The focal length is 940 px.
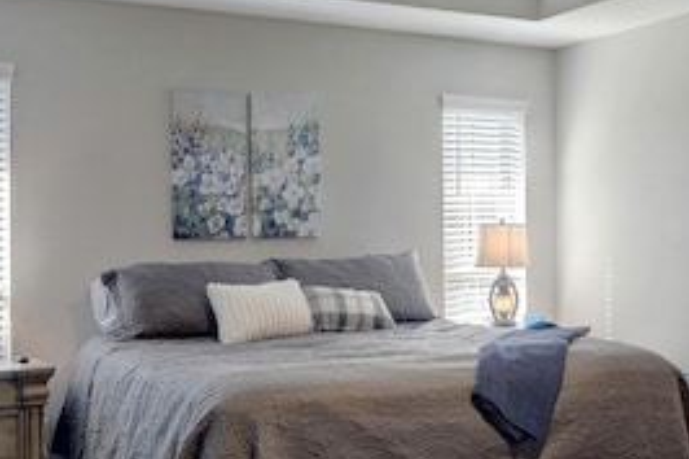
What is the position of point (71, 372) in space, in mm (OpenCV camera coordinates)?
(-1275, 674, 4581)

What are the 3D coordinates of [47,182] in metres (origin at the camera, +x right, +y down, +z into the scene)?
(-1.40, -0.22, 4.65)

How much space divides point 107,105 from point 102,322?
108 cm

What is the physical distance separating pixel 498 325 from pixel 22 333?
8.11 ft

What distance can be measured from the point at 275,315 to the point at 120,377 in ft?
2.58

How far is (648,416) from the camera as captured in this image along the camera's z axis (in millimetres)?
3360

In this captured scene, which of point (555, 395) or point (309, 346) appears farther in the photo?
point (309, 346)

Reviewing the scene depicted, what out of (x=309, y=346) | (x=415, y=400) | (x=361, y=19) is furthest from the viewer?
(x=361, y=19)

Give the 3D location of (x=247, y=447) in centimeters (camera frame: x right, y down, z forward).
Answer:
(-28, 63, 277)

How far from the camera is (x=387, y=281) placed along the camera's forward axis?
488 cm

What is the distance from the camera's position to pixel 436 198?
5593 mm

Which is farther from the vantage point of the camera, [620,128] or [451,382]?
[620,128]

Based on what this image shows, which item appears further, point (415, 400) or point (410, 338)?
point (410, 338)

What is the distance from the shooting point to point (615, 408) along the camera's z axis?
3309 millimetres

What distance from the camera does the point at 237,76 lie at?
5060mm

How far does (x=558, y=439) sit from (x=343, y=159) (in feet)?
8.25

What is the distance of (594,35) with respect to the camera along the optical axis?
552 cm

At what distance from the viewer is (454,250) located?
5.69 m

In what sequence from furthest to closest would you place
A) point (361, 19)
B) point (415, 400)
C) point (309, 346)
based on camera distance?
point (361, 19) > point (309, 346) > point (415, 400)

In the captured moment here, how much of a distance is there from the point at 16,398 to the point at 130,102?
158 cm

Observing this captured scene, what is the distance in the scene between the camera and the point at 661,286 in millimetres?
5153

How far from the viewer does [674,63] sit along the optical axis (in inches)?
198

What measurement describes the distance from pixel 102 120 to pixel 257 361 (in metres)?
1.86
